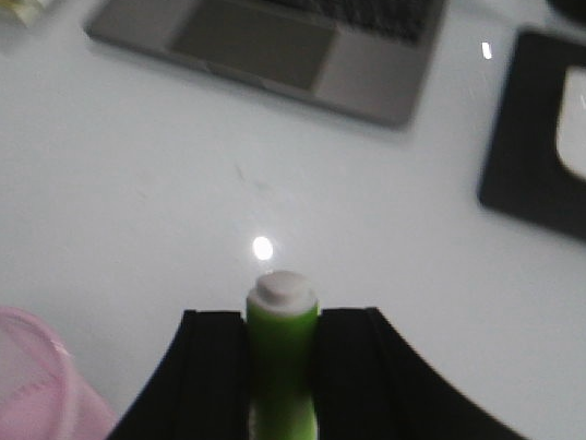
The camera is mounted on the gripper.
Q: Between point <250, 341> and point <578, 202>, which is at greater depth?
A: Point <578, 202>.
Q: which is deeper point <315, 390> or point <239, 283>
A: Point <239, 283>.
Q: Estimate depth: point <573, 399>. [meters]
A: 0.337 m.
